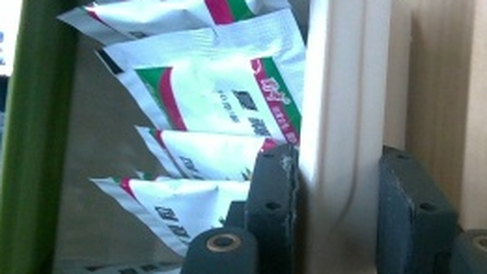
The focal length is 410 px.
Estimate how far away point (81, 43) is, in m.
0.15
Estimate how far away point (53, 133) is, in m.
0.14
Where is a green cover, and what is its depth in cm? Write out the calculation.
Pixel: (40, 84)
Edge pixels: (2, 154), (61, 162)
Span in pixels = √((61 - 2)² + (162 - 154)²) = 60 px
True span ≈ 2.0 cm
Distance = focal length · true span / span in pixels = 410 · 2.0 / 60 = 13.7 cm
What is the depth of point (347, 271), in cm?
9.0
